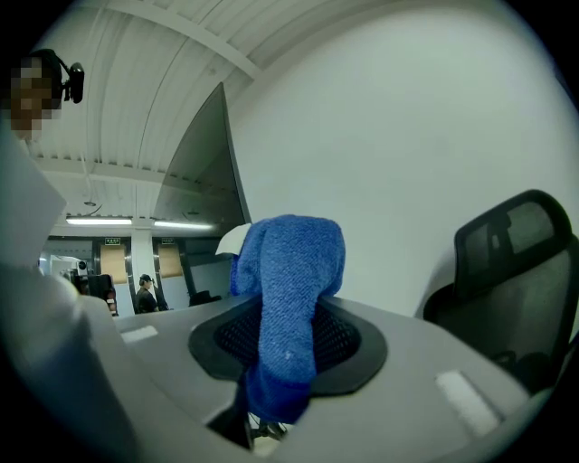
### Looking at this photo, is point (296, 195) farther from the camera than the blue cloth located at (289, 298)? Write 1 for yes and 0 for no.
1

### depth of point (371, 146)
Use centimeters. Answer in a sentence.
The camera is separated from point (371, 146) by 41.3cm.

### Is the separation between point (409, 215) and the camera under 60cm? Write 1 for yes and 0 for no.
1

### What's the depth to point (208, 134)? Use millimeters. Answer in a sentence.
The z-distance from the camera to point (208, 134) is 1318mm.

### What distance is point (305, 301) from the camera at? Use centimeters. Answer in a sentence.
Point (305, 301) sits 8.1cm from the camera.

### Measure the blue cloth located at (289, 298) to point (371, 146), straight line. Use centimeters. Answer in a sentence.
distance from the blue cloth located at (289, 298) to point (371, 146) is roughly 55.6cm

